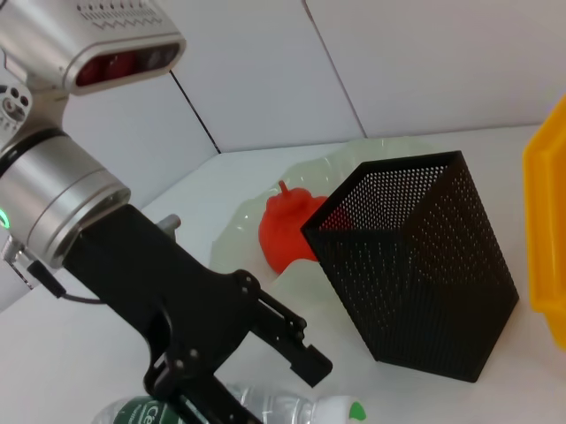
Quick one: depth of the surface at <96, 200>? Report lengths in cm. 23.9cm.
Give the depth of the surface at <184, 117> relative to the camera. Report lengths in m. 0.996m.
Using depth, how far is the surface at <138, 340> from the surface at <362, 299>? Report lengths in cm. 30.8cm.
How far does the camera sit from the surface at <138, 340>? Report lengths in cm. 54.2cm.
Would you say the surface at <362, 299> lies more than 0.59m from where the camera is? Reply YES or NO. NO.
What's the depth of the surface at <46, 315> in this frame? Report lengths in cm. 73.0cm.
